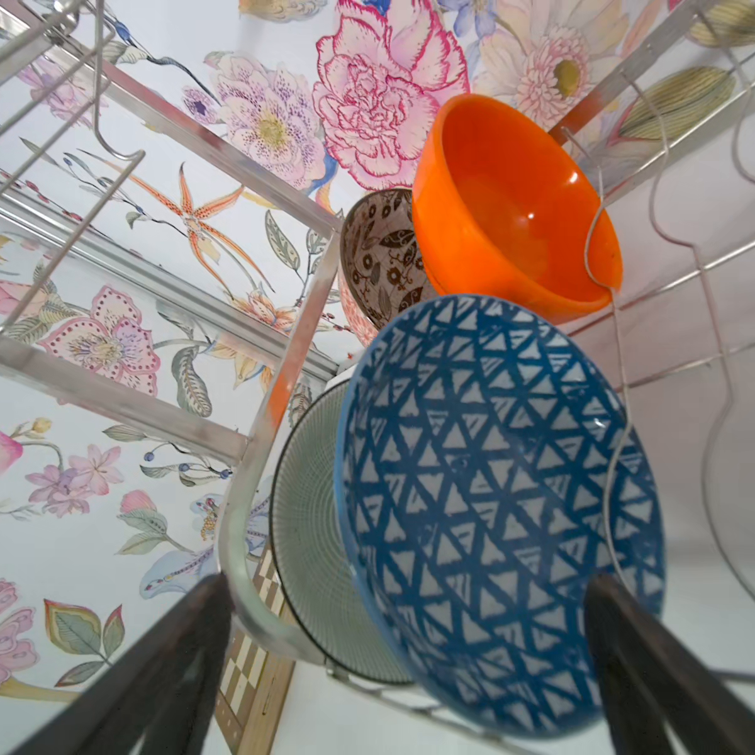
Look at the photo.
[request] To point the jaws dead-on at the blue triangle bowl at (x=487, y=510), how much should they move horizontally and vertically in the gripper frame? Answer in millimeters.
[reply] Right by 32mm / down by 36mm
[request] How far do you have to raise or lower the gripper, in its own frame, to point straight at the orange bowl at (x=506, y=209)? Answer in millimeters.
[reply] Up by 54mm
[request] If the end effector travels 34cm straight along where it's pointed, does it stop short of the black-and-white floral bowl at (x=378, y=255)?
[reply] No
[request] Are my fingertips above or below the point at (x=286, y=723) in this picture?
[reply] Above
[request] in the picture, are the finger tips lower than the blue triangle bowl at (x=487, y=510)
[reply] Yes
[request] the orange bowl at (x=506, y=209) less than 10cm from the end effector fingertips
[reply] No
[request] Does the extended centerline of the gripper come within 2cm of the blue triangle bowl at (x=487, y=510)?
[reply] No
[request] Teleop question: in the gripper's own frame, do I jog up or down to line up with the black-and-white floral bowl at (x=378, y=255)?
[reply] Up
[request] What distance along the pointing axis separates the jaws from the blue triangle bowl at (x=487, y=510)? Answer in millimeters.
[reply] Around 63mm
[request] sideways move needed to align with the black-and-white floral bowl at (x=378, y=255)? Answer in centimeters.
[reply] Left by 1.9cm
